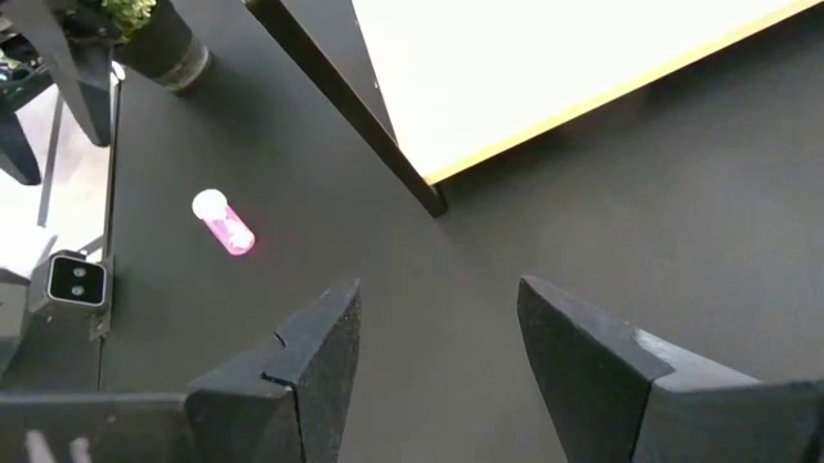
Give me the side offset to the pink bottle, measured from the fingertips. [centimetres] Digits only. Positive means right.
-16.8
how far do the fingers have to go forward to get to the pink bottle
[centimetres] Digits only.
22.6
